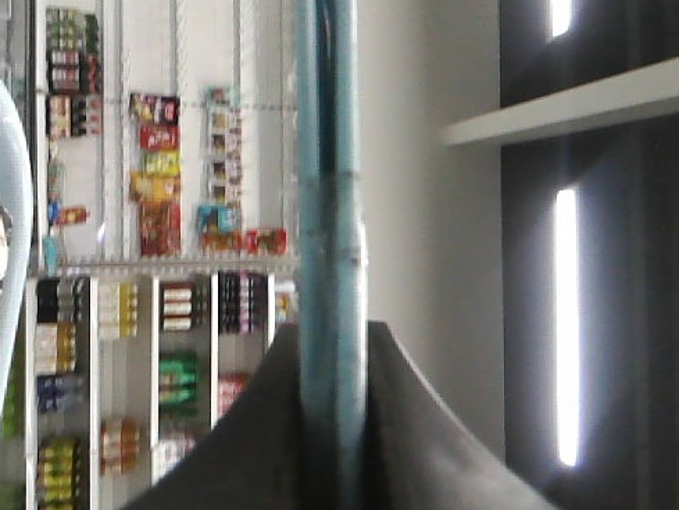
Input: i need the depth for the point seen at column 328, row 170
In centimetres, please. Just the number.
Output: 10.5
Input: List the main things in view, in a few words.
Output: shelves, bottles, snack packets, ceiling lights, blue bar
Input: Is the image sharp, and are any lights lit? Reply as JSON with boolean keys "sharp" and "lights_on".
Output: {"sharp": false, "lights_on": true}
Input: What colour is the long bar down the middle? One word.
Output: Blue
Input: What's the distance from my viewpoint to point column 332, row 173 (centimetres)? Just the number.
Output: 10.5
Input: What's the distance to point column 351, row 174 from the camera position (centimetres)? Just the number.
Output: 10.6
